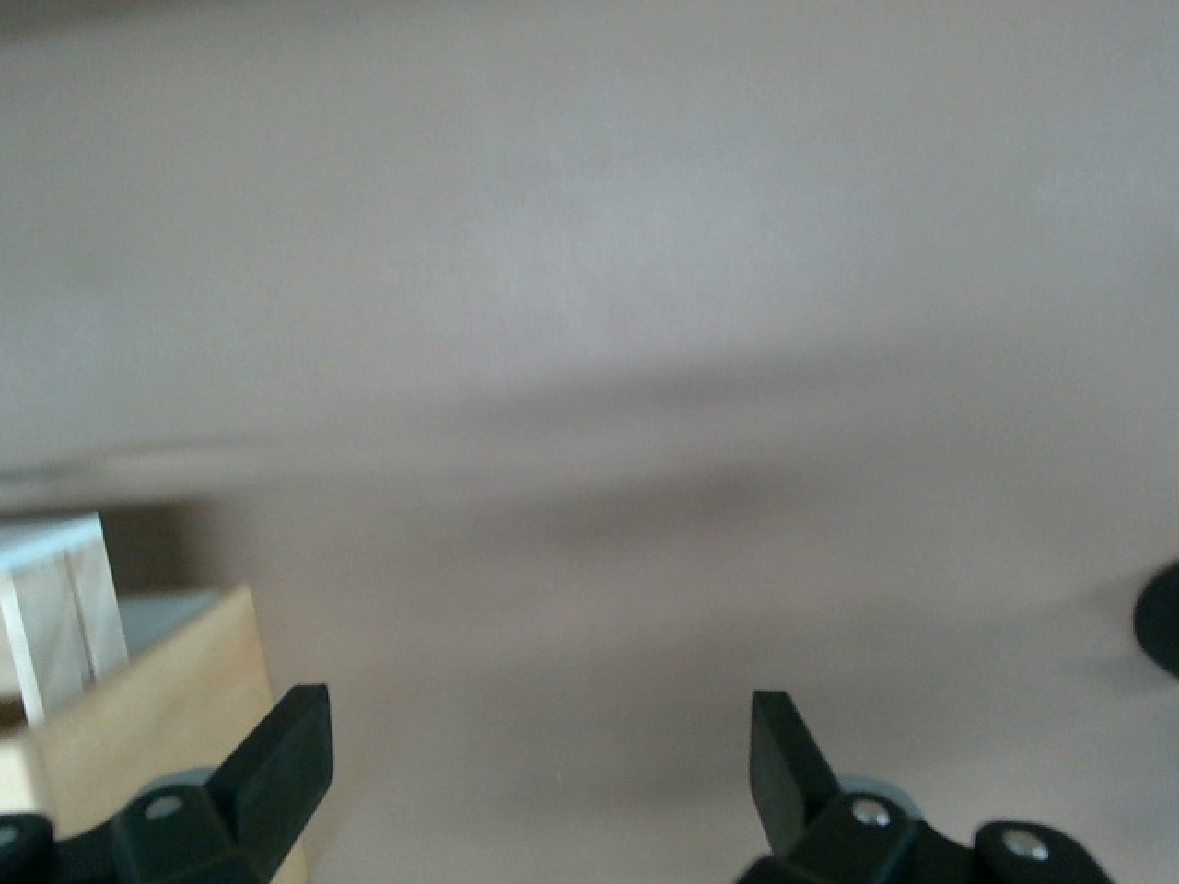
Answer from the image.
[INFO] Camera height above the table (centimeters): 50
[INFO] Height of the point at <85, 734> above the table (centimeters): 16
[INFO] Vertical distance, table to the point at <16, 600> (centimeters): 18
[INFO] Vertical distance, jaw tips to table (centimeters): 35
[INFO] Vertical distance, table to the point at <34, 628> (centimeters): 17
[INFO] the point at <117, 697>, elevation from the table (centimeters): 14
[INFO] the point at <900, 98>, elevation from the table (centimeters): 0
